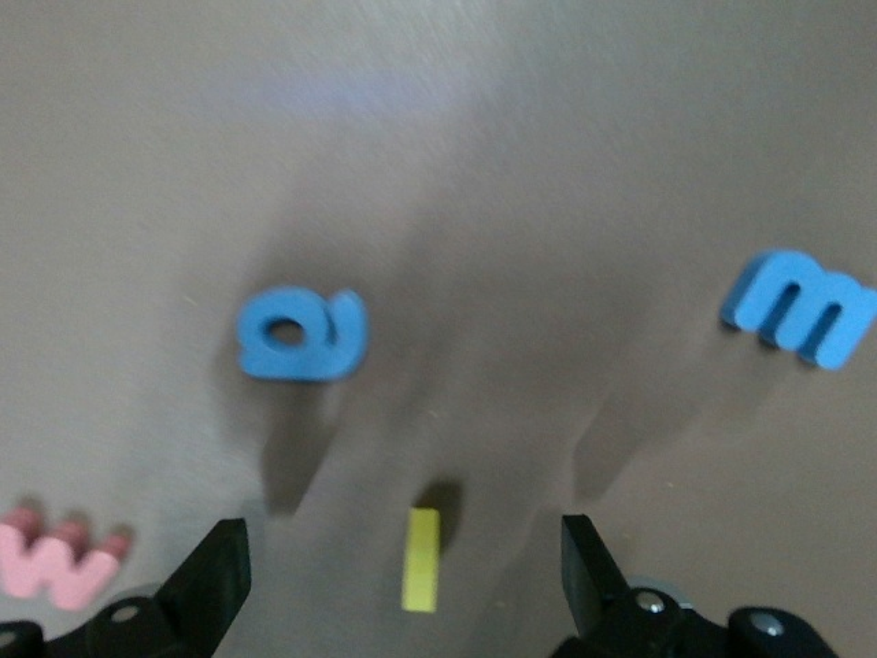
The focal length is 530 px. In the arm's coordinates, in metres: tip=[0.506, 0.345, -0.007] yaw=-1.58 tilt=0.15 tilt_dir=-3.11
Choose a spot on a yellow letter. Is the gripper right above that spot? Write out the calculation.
Yellow letter: pixel (421, 559)
Going straight down, the gripper lands at: (406, 524)
Gap right in the image ≈ 0.005 m
Gap up in the image ≈ 0.004 m
Image right, in the arm's axes = (cos(yaw), sin(yaw)) = (cos(-1.58), sin(-1.58)) = (-0.009, -1.000)
Image up, in the arm's axes = (-sin(yaw), cos(yaw)) = (1.000, -0.009)
Move = gap right × image right + gap up × image up = 0.005 × (-0.009, -1.000) + 0.004 × (1.000, -0.009) = (0.004, -0.005) m
New position = tip + move = (0.506, 0.345) + (0.004, -0.005) = (0.510, 0.340) m
Length of the move = √(0.004² + (-0.005)²) = 0.006 m
Lined up (within 0.02 m)? 0.006 < 0.02, so yes
